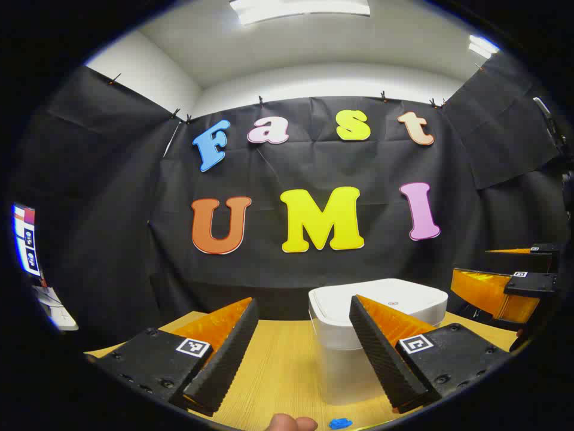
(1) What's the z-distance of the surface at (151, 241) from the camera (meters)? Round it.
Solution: Seen from the camera, the surface at (151, 241) lies at a depth of 0.73 meters.
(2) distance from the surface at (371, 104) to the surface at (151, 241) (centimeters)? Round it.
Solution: From the surface at (371, 104) to the surface at (151, 241) it is 142 centimeters.
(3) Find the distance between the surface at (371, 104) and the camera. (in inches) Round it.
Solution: Looking through the camera, the surface at (371, 104) is about 34 inches away.
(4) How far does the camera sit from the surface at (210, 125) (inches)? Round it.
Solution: The estimated depth of the surface at (210, 125) from the camera is 38 inches.
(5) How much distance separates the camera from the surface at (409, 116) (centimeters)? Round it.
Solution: The distance from the camera to the surface at (409, 116) is 78 centimeters.
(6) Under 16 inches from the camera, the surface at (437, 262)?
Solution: nope
